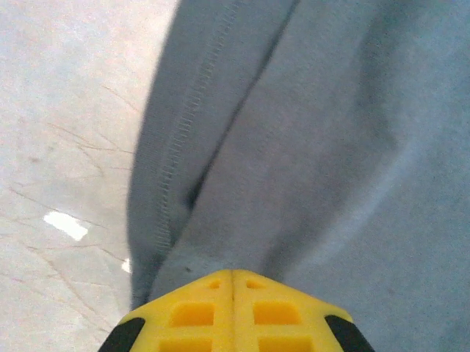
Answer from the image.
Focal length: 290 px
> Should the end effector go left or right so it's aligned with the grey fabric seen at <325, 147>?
Right
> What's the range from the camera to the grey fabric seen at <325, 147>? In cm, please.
11.5 cm
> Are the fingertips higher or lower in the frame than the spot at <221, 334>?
Higher
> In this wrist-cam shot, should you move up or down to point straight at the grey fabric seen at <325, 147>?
Up
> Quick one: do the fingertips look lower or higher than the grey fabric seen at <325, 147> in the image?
Lower
